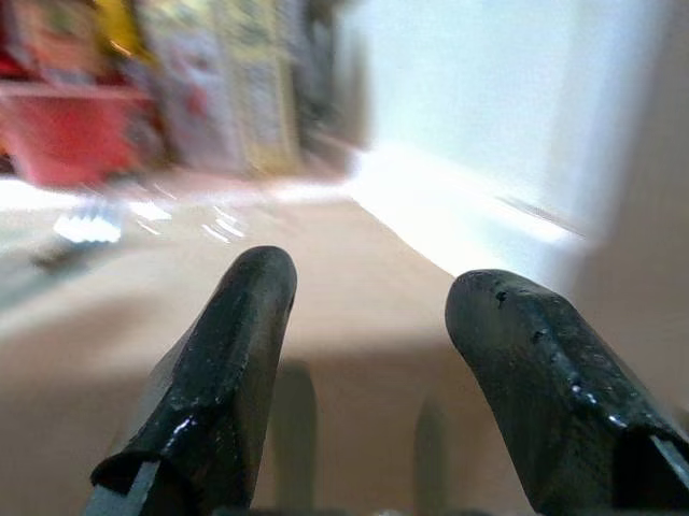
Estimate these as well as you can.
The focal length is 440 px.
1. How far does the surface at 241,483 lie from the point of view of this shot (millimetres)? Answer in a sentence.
The z-distance from the camera to the surface at 241,483 is 68 millimetres.
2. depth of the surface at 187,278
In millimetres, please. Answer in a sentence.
The camera sees the surface at 187,278 at a depth of 216 millimetres.
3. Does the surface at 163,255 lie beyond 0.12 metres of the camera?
Yes.
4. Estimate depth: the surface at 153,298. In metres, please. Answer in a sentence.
Relative to the camera, the surface at 153,298 sits at a depth of 0.195 metres.
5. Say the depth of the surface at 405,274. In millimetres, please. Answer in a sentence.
From where the picture was taken, the surface at 405,274 is about 224 millimetres away.
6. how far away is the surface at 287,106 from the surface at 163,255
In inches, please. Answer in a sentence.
The surface at 287,106 lies at a distance from the surface at 163,255 of about 12.6 inches.
